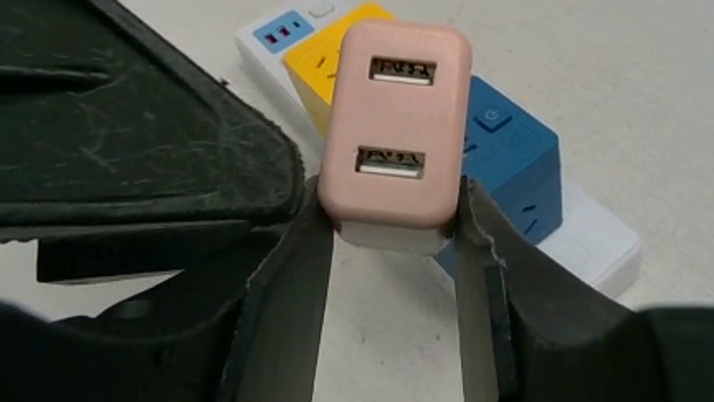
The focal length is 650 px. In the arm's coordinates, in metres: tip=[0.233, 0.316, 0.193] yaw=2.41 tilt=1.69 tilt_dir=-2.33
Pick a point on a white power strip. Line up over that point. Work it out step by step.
White power strip: at (594, 244)
Spot straight below the gripper: (392, 194)
Error right in the picture ≈ 0.061 m
Error up in the picture ≈ 0.077 m, after correcting for the viewing angle (in raw pixels, the point is below the landing spot)
Picture right, in the arm's axes = (cos(yaw), sin(yaw)) = (cos(2.41), sin(2.41)) = (-0.744, 0.668)
Picture up, in the arm's axes = (-sin(yaw), cos(yaw)) = (-0.668, -0.744)
Move = error right × picture right + error up × picture up = 0.061 × (-0.744, 0.668) + 0.077 × (-0.668, -0.744) = (-0.097, -0.017) m
New position = tip + move = (0.233, 0.316) + (-0.097, -0.017) = (0.136, 0.299) m
Distance to move = √((-0.097)² + (-0.017)²) = 0.098 m
Lined up to begin with (within 0.02 m)? 0.098 ≥ 0.02, so no
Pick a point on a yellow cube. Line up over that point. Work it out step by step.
Yellow cube: at (311, 63)
Spot straight below the gripper: (392, 194)
Error right in the picture ≈ -0.063 m
Error up in the picture ≈ 0.157 m
Picture right, in the arm's axes = (cos(yaw), sin(yaw)) = (cos(2.41), sin(2.41)) = (-0.744, 0.668)
Picture up, in the arm's axes = (-sin(yaw), cos(yaw)) = (-0.668, -0.744)
Move = error right × picture right + error up × picture up = -0.063 × (-0.744, 0.668) + 0.157 × (-0.668, -0.744) = (-0.058, -0.159) m
New position = tip + move = (0.233, 0.316) + (-0.058, -0.159) = (0.175, 0.157) m
Distance to move = √((-0.058)² + (-0.159)²) = 0.169 m
Lined up to begin with (within 0.02 m)? 0.169 ≥ 0.02, so no
